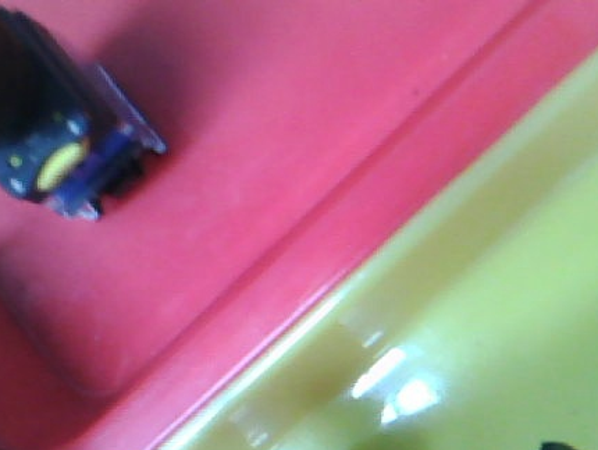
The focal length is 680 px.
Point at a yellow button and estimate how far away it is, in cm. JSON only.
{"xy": [70, 156], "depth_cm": 15.3}
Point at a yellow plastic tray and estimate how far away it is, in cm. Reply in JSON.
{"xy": [576, 298], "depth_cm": 16.6}
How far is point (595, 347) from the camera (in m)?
0.165
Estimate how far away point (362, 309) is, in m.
0.157
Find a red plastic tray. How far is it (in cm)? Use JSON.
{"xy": [54, 342], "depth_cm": 19.4}
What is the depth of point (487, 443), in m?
0.171
